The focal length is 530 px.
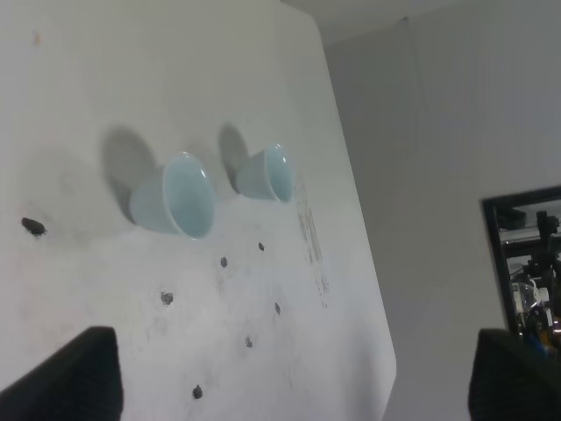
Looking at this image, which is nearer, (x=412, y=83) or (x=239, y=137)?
(x=239, y=137)

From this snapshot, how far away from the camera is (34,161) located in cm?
28.3

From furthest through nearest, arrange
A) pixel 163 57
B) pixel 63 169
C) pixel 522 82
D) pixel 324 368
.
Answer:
pixel 522 82
pixel 324 368
pixel 163 57
pixel 63 169

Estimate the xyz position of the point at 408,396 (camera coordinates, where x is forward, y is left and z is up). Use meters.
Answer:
(1.274, -0.304, -0.447)

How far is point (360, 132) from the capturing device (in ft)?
3.762

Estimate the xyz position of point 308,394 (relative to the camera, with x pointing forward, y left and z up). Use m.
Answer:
(0.552, -0.029, -0.193)

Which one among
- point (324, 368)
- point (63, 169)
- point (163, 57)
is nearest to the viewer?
point (63, 169)

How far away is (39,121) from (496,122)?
0.966m

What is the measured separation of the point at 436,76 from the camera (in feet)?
3.532

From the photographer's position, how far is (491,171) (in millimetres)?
1096

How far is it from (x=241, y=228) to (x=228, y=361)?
0.126m

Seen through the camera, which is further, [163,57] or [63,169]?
[163,57]

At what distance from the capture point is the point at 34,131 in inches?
11.35

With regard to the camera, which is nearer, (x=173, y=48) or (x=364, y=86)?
(x=173, y=48)

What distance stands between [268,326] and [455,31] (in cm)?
79.1

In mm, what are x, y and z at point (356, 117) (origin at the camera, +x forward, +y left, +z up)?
(1141, -164, 191)

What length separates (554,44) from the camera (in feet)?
3.300

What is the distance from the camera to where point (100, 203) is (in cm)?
32.4

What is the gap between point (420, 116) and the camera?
3.626 feet

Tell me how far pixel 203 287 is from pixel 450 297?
2.968 ft

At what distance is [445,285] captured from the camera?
118.5 cm

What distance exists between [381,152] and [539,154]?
12.02 inches

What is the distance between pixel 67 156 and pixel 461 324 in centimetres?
107.5
